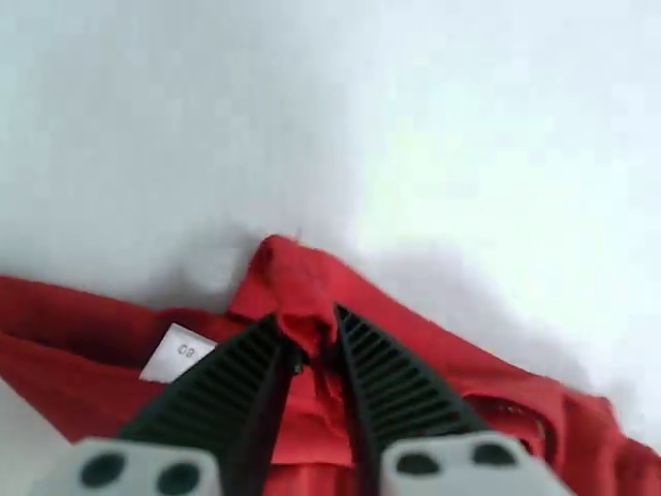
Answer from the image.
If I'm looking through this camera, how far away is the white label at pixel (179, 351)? Depth: 5.3 inches.
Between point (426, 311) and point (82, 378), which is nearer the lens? point (82, 378)
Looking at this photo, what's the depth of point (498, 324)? About 6.4 inches from the camera.
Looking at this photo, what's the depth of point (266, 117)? About 6.0 inches from the camera.
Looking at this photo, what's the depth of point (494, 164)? Around 6.2 inches.
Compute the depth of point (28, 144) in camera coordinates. 5.8 inches from the camera.
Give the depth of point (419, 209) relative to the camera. Depth: 6.2 inches.
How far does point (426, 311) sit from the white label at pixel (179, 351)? Around 3.2 inches, point to point.
